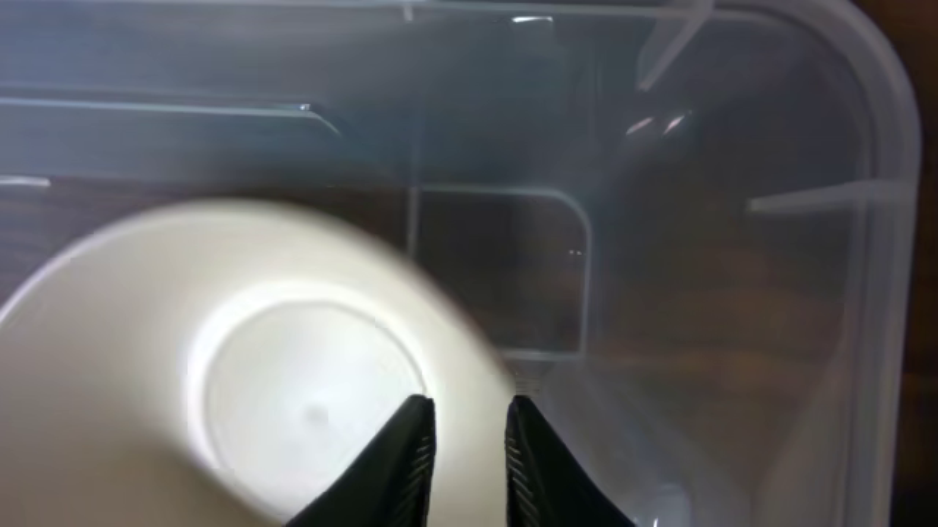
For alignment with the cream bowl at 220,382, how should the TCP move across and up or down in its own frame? left 88 millimetres, down 39 millimetres
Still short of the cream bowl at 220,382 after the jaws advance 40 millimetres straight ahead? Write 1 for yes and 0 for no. 1
